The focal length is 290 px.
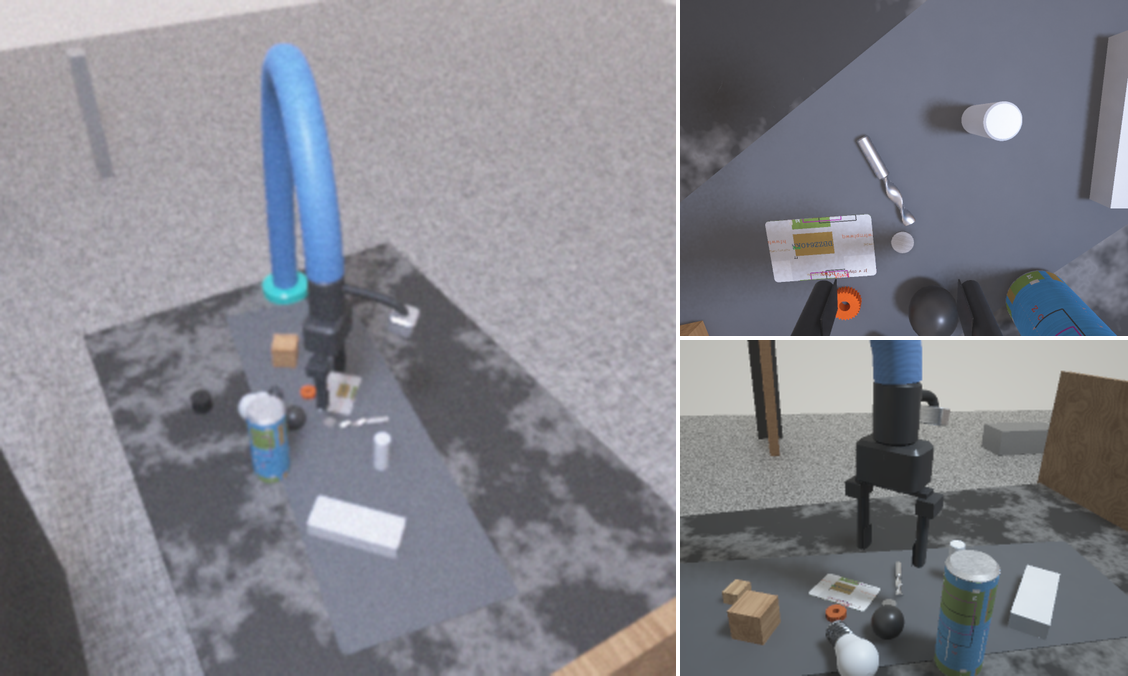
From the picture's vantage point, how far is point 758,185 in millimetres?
226

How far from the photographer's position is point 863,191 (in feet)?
0.748

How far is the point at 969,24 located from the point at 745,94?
0.173 meters

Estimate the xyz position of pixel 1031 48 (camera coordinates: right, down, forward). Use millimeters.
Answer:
(93, -88, 210)

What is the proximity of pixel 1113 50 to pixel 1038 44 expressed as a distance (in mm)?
51

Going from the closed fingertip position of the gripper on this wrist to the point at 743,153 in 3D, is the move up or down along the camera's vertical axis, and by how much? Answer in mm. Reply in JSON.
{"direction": "up", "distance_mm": 82}

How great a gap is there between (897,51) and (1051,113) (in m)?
0.125

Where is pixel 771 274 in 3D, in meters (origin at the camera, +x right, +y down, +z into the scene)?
(-0.111, 0.089, 0.240)

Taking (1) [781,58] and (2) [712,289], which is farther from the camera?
(2) [712,289]

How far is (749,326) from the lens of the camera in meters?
0.249

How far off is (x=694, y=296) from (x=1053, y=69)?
1.125ft

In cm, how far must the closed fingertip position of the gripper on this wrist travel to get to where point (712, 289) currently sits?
18.1

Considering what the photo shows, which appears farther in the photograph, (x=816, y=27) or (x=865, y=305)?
(x=865, y=305)

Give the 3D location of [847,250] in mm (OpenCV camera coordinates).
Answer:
(-47, 68, 236)

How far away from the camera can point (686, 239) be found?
23.4cm

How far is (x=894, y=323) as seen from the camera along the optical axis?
250mm

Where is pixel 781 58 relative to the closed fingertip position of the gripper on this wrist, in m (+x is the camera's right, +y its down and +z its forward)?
(-0.087, -0.151, 0.049)

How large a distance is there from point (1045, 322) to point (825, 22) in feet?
0.844

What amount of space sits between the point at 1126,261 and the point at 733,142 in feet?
1.102

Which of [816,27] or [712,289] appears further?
[712,289]

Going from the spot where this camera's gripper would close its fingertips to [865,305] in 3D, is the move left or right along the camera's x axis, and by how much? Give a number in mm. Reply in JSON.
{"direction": "left", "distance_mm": 29}

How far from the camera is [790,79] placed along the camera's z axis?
8.40 inches

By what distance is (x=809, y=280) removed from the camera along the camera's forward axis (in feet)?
0.793

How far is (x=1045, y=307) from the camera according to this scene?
0.199 meters

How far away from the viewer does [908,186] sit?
0.747 feet
